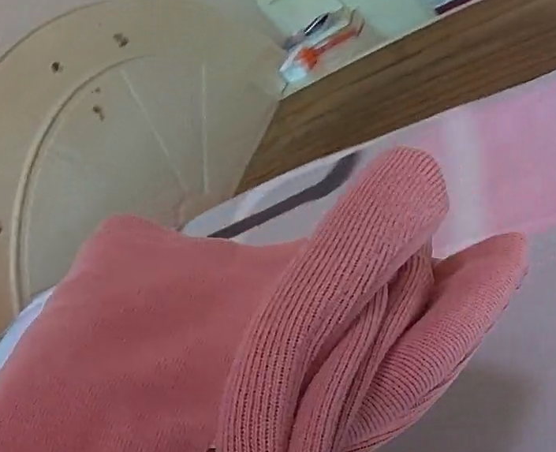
true distance the spot at pixel x=274, y=450 to the spot at pixel x=507, y=438 ... 17.1 cm
farther one between the spot at pixel x=497, y=375 and the spot at pixel x=332, y=169 ... the spot at pixel x=332, y=169
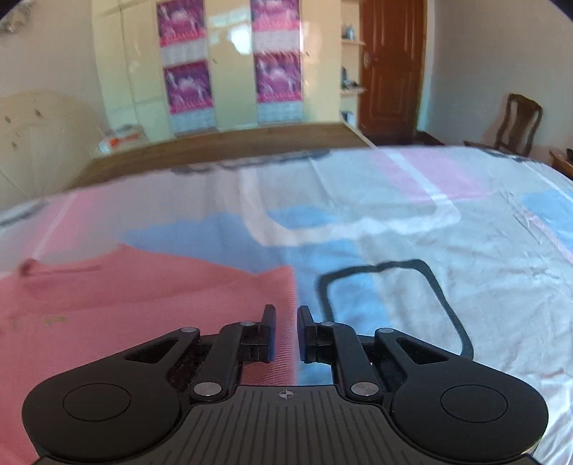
true distance the spot at pixel x=321, y=287 to the spot at pixel x=269, y=181 ... 17.6 cm
farther one between the spot at pixel x=321, y=287 and the spot at pixel x=373, y=106 ... the spot at pixel x=373, y=106
